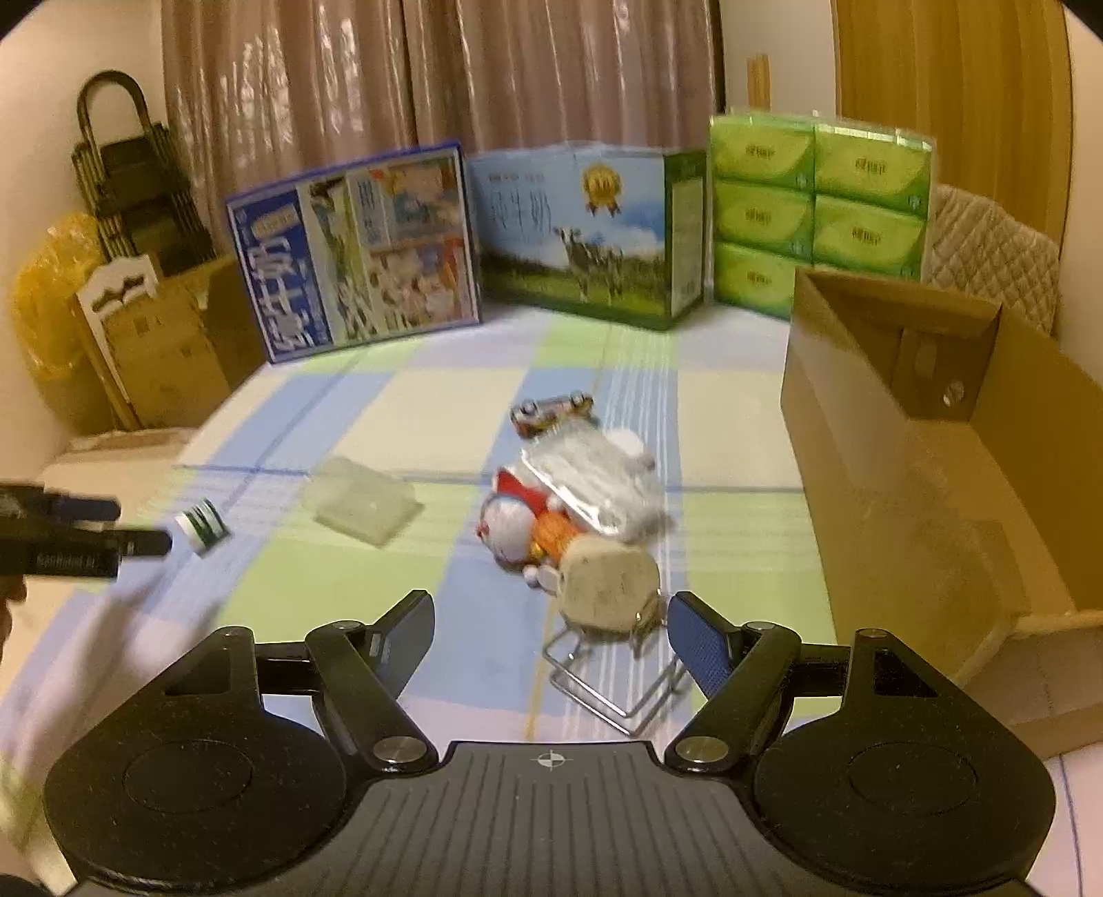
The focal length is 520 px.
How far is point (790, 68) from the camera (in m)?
0.605
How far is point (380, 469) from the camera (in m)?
0.395
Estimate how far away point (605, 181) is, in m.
0.471
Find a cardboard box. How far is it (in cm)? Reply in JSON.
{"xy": [948, 434], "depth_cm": 36.4}
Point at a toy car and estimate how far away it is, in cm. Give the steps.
Position in the image: (534, 415)
Opposite edges: (514, 424), (589, 395)
Size in the image = √((589 - 514)² + (424 - 395)²) = 80 px
Physical size ≈ 6.3 cm
Depth = focal length · physical size / size in the image = 520 · 6.3 / 80 = 41.0 cm
